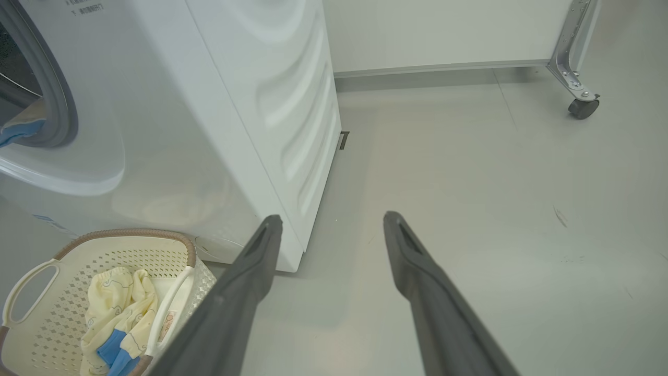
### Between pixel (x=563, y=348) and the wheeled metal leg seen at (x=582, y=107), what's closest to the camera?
pixel (x=563, y=348)

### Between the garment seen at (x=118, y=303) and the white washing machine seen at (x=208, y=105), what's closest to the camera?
white washing machine

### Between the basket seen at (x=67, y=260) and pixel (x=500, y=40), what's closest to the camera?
basket seen at (x=67, y=260)

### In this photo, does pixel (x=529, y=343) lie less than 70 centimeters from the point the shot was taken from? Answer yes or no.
Yes.

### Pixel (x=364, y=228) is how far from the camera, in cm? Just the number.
53.3

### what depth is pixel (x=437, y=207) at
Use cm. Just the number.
54.4

